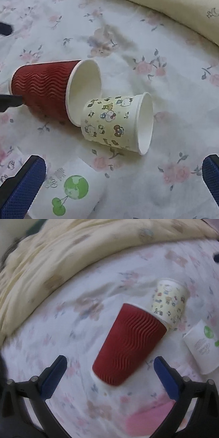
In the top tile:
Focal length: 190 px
| longest side of the cartoon-print cup at <117, 120> | 8.7 centimetres |
| the floral bedsheet at <193, 131> depth from viewpoint | 22.1 centimetres |
| the cartoon-print cup at <117, 120>_width | 5.7 centimetres |
